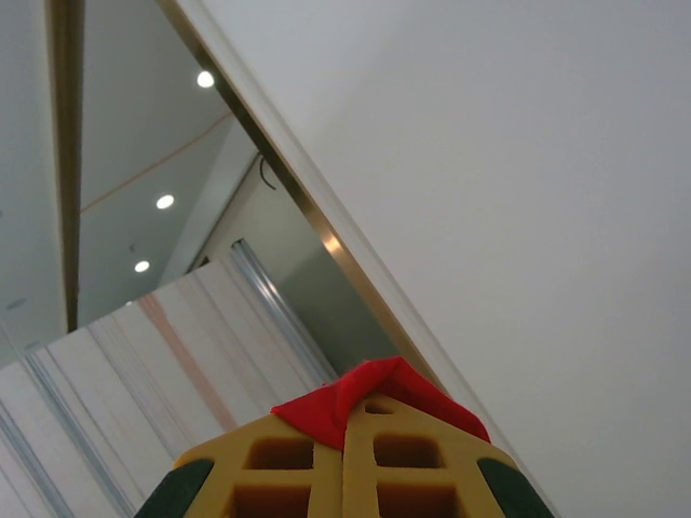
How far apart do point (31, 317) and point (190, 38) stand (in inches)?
144.41

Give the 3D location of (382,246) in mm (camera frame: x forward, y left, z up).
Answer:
(838, -78, 19)

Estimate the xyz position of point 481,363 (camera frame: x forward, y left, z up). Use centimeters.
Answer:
(79.7, -25.9, -20.1)

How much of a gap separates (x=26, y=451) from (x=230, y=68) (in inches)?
31.48

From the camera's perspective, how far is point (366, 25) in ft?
2.128

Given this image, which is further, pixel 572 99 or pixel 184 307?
pixel 184 307

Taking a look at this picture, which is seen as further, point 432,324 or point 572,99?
point 432,324

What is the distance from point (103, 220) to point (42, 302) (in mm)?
1098

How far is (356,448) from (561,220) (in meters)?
0.600

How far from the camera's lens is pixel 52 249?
2.922m

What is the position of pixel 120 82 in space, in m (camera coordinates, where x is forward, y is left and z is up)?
(2.070, 1.093, 0.854)

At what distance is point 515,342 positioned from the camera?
2.365 ft

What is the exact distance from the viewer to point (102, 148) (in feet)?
7.860

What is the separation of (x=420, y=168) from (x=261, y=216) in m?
3.038

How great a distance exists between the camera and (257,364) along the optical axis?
0.966 m

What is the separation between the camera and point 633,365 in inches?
23.55

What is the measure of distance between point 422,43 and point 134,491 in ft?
2.940

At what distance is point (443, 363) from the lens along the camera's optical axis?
2.812 feet

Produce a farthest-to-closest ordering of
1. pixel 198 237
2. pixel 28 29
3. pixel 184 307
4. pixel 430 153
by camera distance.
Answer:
pixel 198 237, pixel 28 29, pixel 184 307, pixel 430 153

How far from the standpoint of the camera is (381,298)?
2.838 ft

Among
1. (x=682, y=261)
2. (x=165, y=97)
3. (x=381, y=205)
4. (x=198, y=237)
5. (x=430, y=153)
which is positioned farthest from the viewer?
(x=198, y=237)

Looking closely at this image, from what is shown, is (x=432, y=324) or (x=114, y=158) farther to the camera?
(x=114, y=158)

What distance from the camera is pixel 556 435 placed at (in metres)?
0.750
